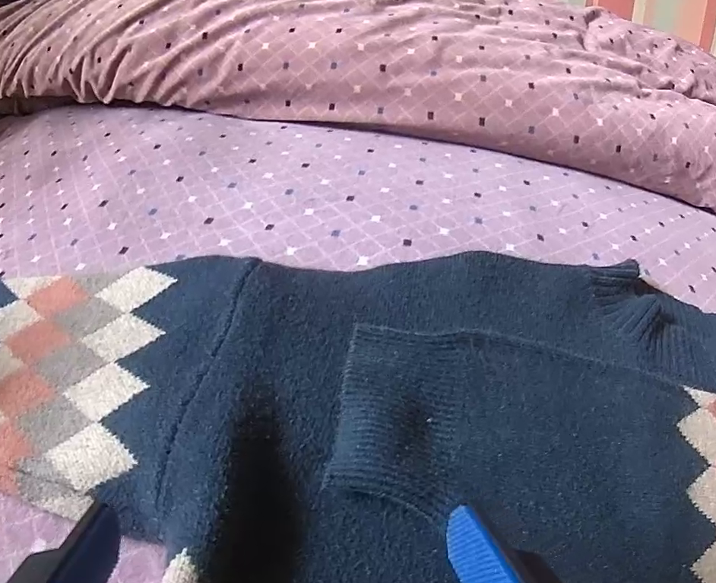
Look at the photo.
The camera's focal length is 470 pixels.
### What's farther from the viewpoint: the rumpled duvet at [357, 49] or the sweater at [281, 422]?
the rumpled duvet

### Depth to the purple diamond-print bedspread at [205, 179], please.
0.408m

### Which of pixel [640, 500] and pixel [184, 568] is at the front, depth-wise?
pixel [184, 568]

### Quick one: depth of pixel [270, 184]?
0.404m

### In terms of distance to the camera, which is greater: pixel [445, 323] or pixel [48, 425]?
pixel [445, 323]

